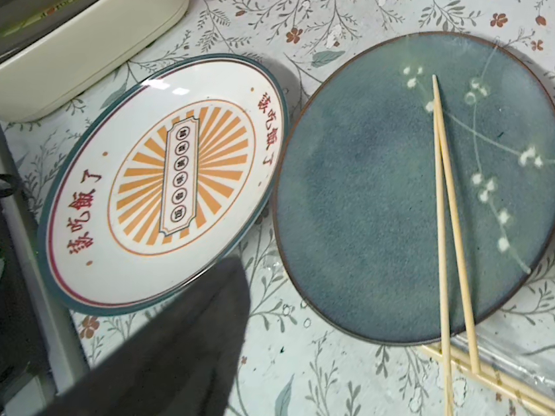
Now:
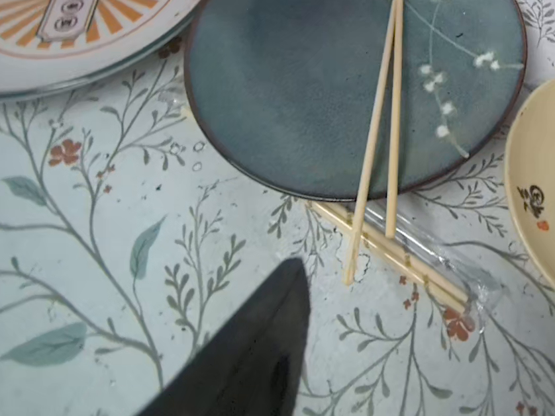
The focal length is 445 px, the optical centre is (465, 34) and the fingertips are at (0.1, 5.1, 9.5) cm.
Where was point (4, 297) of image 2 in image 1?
out of view
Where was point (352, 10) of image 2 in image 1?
[401, 135]
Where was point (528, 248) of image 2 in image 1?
out of view
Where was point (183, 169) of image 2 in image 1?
[297, 328]
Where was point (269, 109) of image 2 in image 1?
[352, 257]
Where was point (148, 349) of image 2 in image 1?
out of view
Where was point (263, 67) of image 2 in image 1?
[338, 216]
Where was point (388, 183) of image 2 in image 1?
[465, 313]
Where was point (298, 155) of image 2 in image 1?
[384, 299]
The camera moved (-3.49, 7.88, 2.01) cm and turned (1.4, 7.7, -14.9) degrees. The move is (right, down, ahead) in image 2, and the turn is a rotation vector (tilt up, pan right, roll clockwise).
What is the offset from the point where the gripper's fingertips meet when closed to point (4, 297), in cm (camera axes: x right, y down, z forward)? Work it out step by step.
In image 1: out of view, so can't triangulate
Estimated depth ~ 20.8 cm
Right of the camera ~ -21.7 cm
Down from the camera ~ 11.6 cm
Offset = (right, down, depth) - fingertips = (-21.7, 11.6, 20.8) - (0.1, 5.1, 9.5) = (-21.8, 6.5, 11.3) cm
Between the fingers? no
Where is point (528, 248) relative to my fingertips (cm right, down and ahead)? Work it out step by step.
In image 1: out of view, so can't triangulate
Estimated depth ~ 23.1 cm
Right of the camera ~ 3.3 cm
Down from the camera ~ 10.4 cm
Offset = (right, down, depth) - fingertips = (3.3, 10.4, 23.1) - (0.1, 5.1, 9.5) = (3.2, 5.3, 13.6) cm
Between the fingers? no
